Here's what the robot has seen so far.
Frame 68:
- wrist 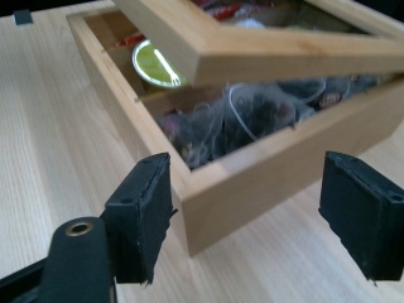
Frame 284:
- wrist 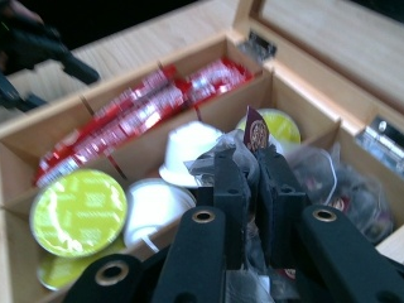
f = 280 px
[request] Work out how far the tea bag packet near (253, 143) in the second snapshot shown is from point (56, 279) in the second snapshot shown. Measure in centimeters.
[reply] roughly 14.0 centimetres
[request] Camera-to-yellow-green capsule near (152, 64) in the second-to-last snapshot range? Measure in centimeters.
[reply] The camera is 21.1 centimetres from the yellow-green capsule near (152, 64) in the second-to-last snapshot.
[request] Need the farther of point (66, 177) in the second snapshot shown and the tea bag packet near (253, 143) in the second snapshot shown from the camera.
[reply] That's point (66, 177) in the second snapshot shown.
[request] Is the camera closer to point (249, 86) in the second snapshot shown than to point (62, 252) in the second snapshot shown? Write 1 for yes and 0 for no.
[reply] 0
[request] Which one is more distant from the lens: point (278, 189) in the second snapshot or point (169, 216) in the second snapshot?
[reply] Point (169, 216) in the second snapshot is farther.
